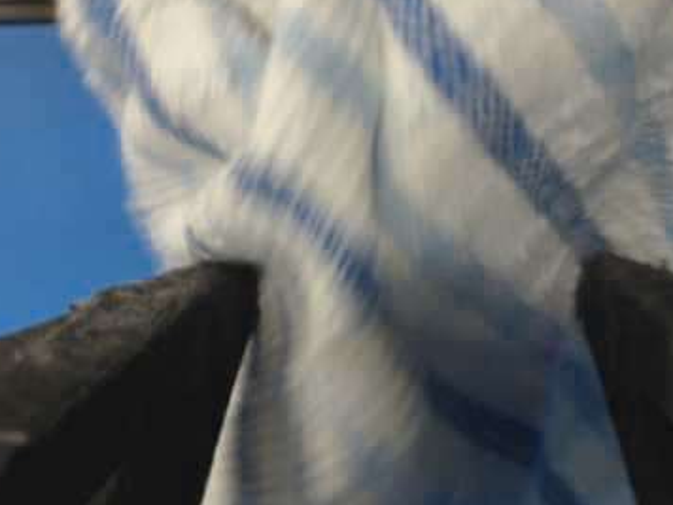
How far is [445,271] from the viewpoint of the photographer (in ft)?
0.44

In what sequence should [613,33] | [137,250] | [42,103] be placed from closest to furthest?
[613,33], [137,250], [42,103]

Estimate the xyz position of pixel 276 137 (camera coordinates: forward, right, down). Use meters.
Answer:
(0.144, -0.007, -0.013)

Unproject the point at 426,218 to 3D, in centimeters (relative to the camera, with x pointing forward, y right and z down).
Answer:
(13.1, 1.0, -0.4)

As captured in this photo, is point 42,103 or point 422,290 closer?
point 422,290

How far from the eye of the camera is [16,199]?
602 mm

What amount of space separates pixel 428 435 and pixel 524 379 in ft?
0.07

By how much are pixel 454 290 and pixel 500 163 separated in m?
0.02

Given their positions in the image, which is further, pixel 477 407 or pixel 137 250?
pixel 137 250

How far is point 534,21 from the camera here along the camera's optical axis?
0.404ft

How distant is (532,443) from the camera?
160mm

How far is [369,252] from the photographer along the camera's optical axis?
140mm

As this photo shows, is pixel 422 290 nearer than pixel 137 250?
Yes

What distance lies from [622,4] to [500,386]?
1.90 inches

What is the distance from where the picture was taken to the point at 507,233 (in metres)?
0.13

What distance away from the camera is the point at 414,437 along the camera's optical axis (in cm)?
14.9

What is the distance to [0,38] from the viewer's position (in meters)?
0.72

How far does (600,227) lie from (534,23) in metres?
0.03

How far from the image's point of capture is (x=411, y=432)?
14.9 cm

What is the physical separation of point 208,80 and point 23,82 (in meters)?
0.57

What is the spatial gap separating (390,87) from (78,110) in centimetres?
55.1

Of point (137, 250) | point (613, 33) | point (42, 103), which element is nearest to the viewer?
point (613, 33)

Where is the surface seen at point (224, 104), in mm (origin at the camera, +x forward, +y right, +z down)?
(143, -13, -17)
